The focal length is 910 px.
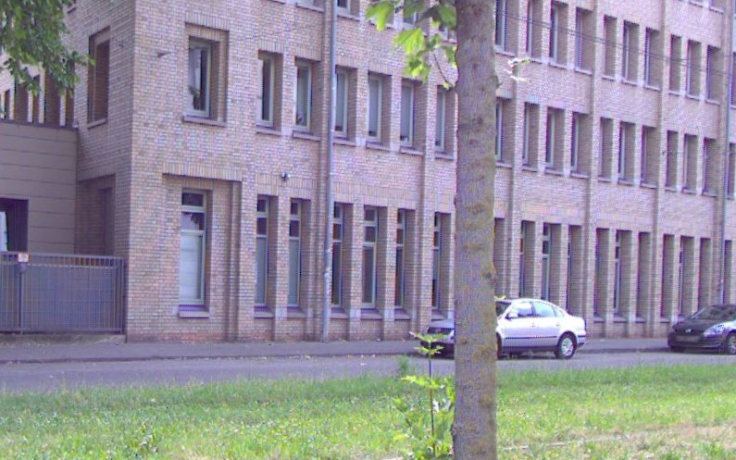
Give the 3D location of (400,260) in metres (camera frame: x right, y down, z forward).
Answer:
(0.85, 0.87, 26.92)

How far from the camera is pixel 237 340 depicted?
20907mm

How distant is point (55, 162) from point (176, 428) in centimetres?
1647

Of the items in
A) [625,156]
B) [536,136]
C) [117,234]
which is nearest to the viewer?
[117,234]

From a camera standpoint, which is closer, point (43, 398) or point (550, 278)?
point (43, 398)

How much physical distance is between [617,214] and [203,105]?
1655cm

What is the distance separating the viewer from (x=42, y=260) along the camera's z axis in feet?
63.5

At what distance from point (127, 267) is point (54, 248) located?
1.83 m

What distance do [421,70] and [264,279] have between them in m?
20.3

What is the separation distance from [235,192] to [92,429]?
50.8 ft

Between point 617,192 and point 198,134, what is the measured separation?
16883 millimetres

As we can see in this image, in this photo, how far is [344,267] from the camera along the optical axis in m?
25.3

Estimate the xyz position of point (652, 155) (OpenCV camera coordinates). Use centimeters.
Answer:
(969, -240, 3454)

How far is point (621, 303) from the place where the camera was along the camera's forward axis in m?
33.5

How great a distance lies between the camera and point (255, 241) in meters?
23.8

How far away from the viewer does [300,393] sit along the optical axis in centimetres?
1129

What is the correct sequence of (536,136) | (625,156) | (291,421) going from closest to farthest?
1. (291,421)
2. (536,136)
3. (625,156)

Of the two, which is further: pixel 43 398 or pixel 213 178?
pixel 213 178

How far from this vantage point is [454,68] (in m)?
3.42

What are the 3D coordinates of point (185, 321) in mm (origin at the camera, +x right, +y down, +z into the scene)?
(-4439, 2131, 21806)

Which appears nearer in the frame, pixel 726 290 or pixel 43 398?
pixel 43 398

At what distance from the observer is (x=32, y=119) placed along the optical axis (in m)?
22.3

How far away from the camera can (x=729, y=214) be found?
37.9m
